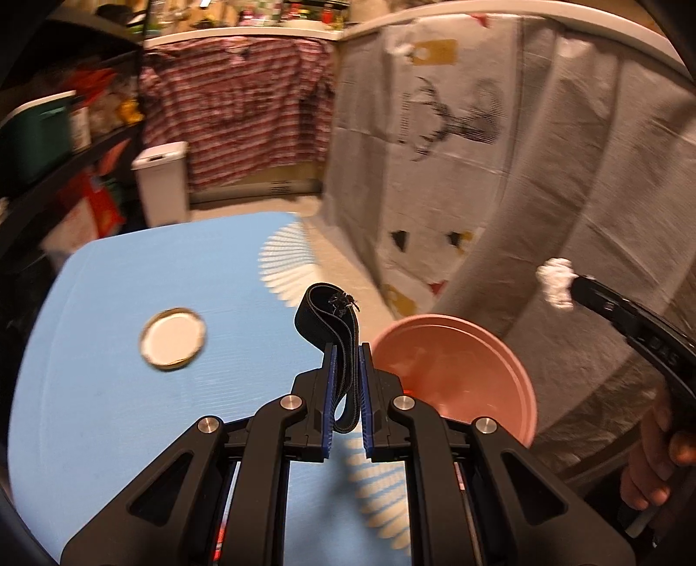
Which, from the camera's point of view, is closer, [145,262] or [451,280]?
[145,262]

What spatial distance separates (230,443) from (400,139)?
24.02 inches

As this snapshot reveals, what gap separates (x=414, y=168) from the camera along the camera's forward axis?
0.52 m

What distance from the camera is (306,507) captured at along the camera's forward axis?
148 millimetres

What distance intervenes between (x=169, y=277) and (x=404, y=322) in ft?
1.08

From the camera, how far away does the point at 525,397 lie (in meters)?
0.29

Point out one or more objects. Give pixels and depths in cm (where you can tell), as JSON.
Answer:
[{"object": "jar lid", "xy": [173, 338], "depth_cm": 23.5}, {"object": "pink bin", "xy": [457, 370], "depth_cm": 40.6}, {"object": "black strap", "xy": [327, 311], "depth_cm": 13.2}, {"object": "counter", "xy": [109, 392]}]

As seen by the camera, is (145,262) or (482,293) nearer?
(145,262)

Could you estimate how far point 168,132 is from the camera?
0.77m

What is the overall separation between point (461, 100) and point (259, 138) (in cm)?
87.6

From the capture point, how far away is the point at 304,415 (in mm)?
76

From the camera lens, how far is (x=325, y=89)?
894 mm

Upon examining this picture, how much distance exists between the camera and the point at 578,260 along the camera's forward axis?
273 mm

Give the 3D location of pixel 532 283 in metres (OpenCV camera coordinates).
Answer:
(0.289, 0.000, 0.350)

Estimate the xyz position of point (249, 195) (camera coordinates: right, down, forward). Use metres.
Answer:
(-0.478, -0.424, 1.181)

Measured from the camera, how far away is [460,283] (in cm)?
42.3

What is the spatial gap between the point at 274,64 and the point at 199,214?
0.72 m
